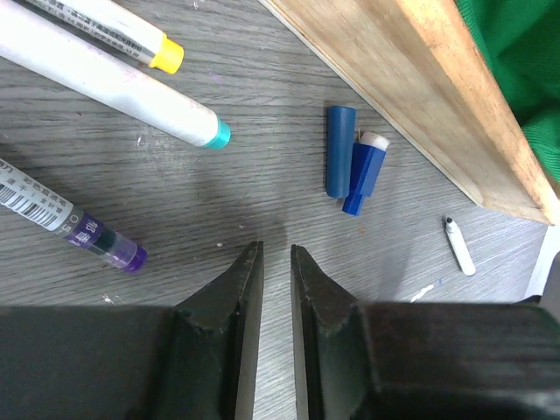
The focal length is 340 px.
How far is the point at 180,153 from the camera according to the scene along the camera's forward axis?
0.119 m

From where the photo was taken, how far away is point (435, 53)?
105mm

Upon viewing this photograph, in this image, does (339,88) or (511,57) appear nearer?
(339,88)

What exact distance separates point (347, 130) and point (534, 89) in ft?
0.407

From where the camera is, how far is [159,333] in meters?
0.033

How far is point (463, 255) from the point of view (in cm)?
27.4

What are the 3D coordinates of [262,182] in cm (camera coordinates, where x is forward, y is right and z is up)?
(14.3, -0.8, 1.2)

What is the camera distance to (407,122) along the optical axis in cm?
16.9

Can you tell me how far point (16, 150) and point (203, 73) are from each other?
6.0 cm

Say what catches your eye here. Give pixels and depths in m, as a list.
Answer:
- loose blue cap [340,150]: 0.151 m
- purple cap [132,255]: 0.111 m
- yellow cap [166,56]: 0.098 m
- teal cap [219,135]: 0.113 m

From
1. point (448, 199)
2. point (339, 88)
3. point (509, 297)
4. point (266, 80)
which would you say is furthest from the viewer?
point (509, 297)

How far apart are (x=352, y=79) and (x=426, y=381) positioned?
5.52 inches

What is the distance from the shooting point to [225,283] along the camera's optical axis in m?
0.096

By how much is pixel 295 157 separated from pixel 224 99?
4.2cm

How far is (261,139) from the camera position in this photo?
0.449ft

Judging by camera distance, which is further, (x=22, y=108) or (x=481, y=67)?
(x=481, y=67)

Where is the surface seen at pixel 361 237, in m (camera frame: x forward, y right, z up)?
(0.196, 0.046, -0.015)

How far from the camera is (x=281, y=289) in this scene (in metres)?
0.169
